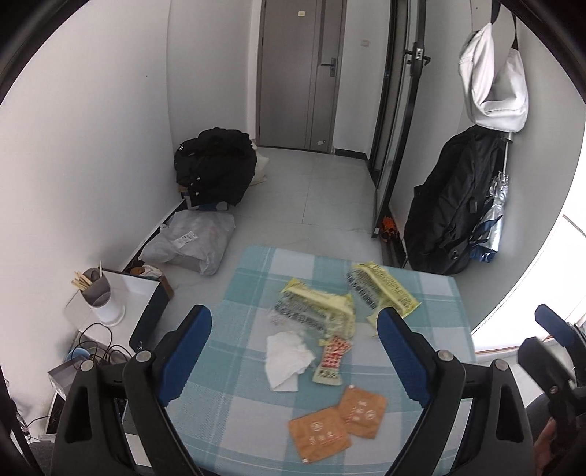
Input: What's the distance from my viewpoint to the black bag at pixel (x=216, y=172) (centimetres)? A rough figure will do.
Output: 96cm, roughly.
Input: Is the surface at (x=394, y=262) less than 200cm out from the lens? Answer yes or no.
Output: Yes
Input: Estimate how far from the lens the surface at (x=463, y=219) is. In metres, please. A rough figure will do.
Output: Around 0.43m.
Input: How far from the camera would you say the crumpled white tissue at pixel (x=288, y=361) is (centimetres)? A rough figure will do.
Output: About 26cm.
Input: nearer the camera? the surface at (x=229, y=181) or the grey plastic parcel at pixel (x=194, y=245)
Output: I'd say the grey plastic parcel at pixel (x=194, y=245).
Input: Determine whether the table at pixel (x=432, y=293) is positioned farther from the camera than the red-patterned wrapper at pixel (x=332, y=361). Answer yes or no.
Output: Yes
